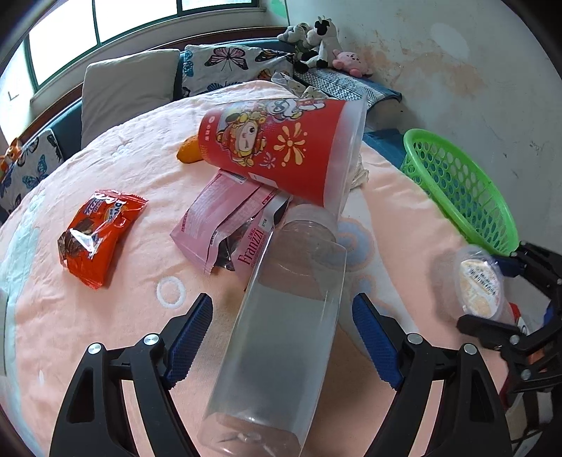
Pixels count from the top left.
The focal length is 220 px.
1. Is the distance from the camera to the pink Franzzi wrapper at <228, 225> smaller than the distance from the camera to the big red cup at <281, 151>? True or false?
False
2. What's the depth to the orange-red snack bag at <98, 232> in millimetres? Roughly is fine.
155 mm
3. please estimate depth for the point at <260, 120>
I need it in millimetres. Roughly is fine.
119 mm
